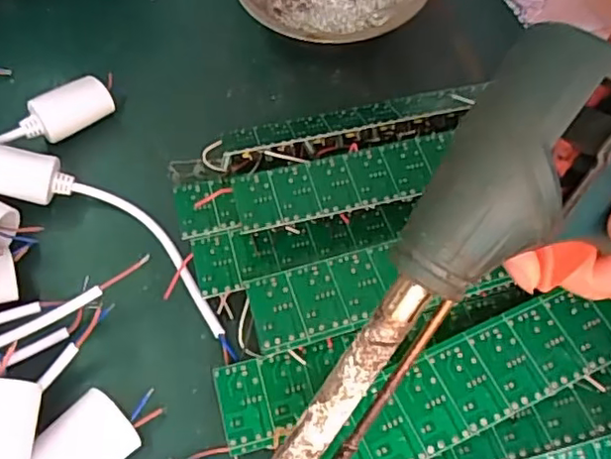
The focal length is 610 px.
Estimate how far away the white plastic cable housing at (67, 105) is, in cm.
36.6
